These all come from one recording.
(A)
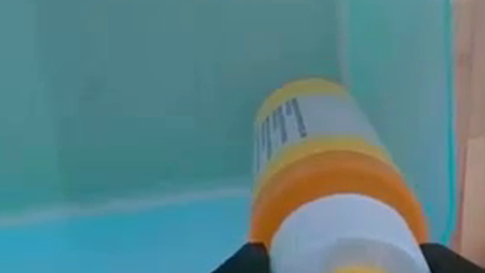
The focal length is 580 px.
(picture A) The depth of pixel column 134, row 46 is 185 mm.
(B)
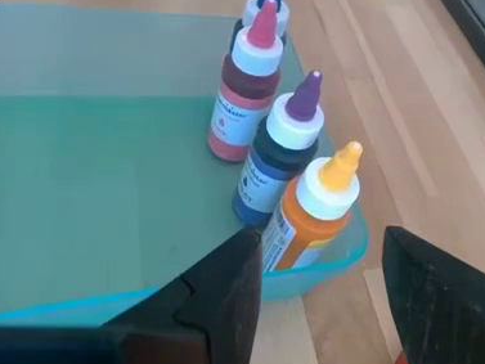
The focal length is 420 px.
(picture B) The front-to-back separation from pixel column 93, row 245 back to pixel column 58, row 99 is 53 mm.
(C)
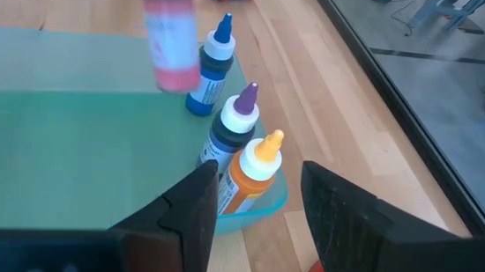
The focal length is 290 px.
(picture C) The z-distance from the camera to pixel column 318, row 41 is 510 mm.
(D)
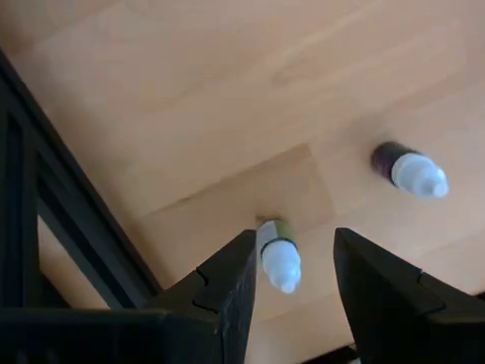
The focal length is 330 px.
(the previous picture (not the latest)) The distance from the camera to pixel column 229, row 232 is 260 mm.
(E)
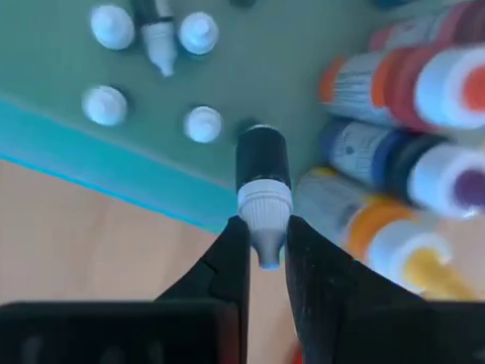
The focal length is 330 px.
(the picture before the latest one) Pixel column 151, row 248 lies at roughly 183 mm from the camera.
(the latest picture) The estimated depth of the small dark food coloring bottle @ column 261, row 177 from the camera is 108 mm.
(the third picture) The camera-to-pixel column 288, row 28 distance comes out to 502 mm.
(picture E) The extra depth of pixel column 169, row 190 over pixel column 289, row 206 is 96 mm.
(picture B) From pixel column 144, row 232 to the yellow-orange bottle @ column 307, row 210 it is 114 mm.
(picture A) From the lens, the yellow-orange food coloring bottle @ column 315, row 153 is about 116 mm away.
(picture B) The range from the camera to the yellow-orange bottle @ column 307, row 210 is 195 mm.
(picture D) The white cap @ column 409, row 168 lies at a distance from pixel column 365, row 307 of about 107 mm.
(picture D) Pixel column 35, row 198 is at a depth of 128 mm.
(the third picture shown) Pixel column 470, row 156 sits 1804 mm from the camera.
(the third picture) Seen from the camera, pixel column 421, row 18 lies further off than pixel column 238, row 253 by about 2506 mm.
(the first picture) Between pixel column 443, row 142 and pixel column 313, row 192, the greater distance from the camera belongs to pixel column 443, row 142.
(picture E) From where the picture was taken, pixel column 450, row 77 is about 112 mm away.
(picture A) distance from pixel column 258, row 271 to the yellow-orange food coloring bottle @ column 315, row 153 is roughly 34 mm
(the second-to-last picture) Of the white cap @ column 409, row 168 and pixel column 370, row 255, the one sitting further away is the white cap @ column 409, row 168.
